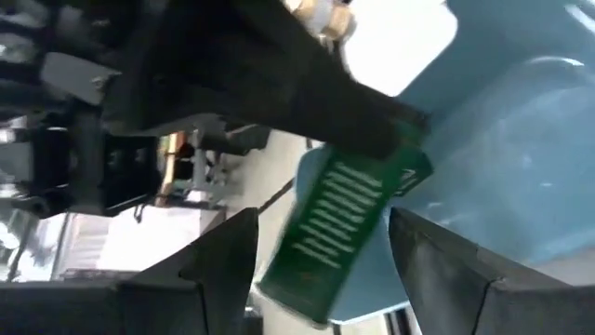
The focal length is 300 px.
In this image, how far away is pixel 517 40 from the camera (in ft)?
0.831

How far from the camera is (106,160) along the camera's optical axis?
12.8cm

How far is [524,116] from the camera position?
260 mm

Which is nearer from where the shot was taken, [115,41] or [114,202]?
[115,41]

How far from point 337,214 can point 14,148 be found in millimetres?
121

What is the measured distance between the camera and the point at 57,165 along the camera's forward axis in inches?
4.58

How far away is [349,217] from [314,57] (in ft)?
0.169

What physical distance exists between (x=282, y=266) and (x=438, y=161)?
0.276 meters

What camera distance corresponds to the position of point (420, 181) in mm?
342

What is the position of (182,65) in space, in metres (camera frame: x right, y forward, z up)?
(-0.033, 0.085, 0.030)

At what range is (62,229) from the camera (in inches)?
131.77

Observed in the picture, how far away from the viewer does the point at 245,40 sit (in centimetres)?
8.7

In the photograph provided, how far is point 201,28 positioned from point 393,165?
72mm

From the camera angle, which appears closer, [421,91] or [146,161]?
[146,161]

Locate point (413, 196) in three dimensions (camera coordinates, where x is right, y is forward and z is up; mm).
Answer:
(132, 348, -31)

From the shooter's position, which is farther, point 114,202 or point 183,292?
point 114,202

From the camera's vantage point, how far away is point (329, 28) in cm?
49.7
